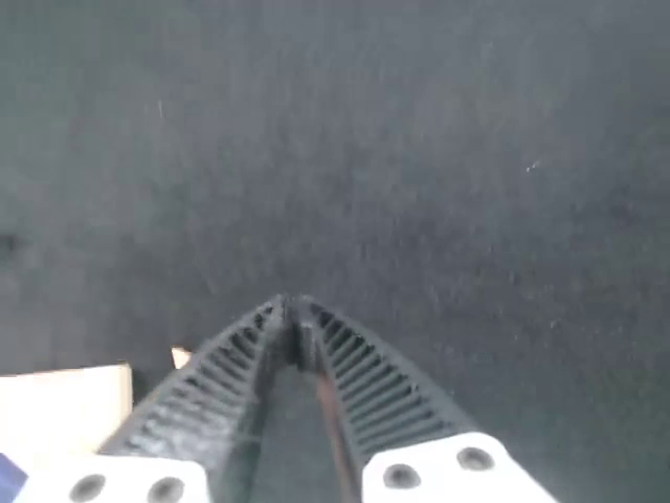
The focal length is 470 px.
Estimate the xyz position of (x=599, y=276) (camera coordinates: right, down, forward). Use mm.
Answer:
(89, 10, 157)

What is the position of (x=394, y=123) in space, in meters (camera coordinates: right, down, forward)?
(0.024, -0.044, 0.175)

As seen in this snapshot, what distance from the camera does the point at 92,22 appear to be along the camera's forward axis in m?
0.199

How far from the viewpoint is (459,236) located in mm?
164

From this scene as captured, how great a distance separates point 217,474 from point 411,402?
3.7 centimetres

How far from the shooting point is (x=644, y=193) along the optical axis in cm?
16.0

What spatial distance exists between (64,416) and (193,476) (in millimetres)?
122

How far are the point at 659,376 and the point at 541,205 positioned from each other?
6.4cm

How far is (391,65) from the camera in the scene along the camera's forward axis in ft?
0.589

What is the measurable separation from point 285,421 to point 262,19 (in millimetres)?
152

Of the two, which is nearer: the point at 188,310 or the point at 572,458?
the point at 572,458

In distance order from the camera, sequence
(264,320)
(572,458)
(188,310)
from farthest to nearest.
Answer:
1. (188,310)
2. (572,458)
3. (264,320)

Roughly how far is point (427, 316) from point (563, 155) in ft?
0.241

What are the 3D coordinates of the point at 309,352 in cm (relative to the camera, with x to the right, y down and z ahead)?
(-0.5, 2.7, 11.9)

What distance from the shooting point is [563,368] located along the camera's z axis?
15.3 centimetres

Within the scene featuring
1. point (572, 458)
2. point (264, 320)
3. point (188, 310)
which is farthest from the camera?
point (188, 310)

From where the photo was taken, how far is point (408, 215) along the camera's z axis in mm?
168

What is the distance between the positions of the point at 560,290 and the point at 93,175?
0.574 ft

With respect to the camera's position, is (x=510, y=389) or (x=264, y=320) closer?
(x=264, y=320)

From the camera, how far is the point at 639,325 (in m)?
0.153

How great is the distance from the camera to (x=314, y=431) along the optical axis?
6.20 inches

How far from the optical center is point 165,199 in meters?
0.180

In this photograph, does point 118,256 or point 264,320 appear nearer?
point 264,320
